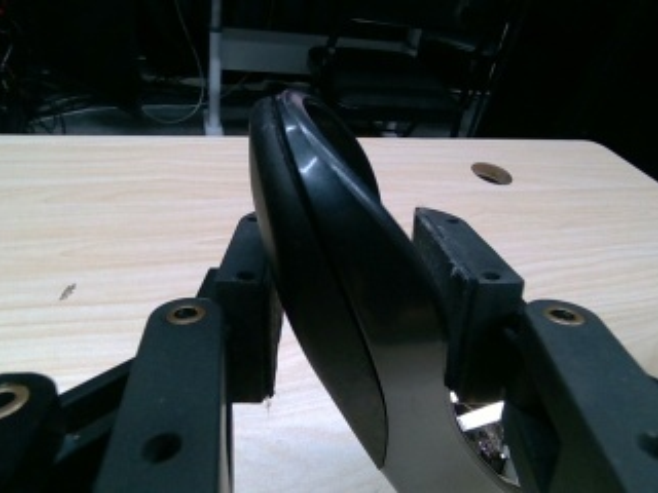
Report the depth difference of the surface at (124, 331) with respect to the curved glossy shell at (325, 268). (Unit: mm) 203
i need the depth for the surface at (406, 399)
(Unit: mm) 87
What's nearer the camera in this picture, the surface at (206, 300) or the surface at (574, 150)? surface at (206, 300)
Is the surface at (449, 290) located more distant from the camera compared to the surface at (256, 93)? no
How far away from the viewer does the surface at (303, 148) sit in mm? 74
Measure how far the surface at (406, 399) and the curved glossy shell at (325, 268) are from each other. (Unit: mm) 33
